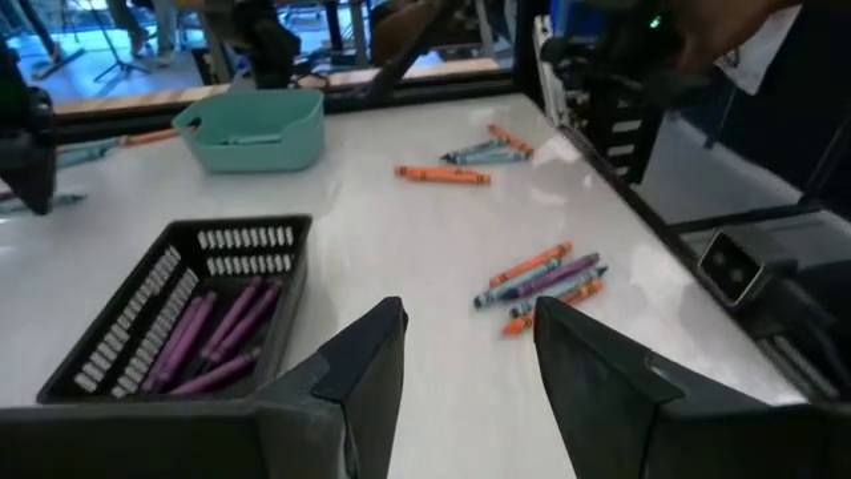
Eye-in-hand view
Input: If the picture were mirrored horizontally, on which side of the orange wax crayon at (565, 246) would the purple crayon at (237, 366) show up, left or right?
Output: right
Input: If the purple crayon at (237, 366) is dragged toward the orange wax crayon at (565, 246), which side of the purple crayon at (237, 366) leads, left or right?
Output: right
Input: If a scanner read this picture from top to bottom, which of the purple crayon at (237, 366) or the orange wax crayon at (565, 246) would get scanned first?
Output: the orange wax crayon
